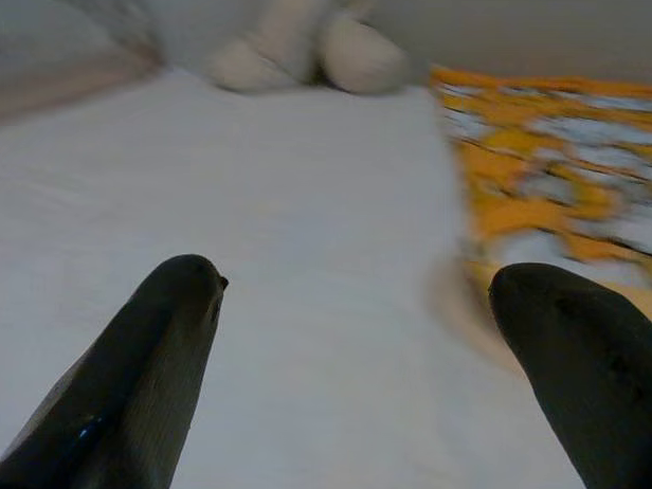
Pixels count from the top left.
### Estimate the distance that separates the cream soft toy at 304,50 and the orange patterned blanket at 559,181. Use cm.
68.0

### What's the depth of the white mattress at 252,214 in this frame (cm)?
49.3

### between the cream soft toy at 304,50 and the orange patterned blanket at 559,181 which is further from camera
cream soft toy

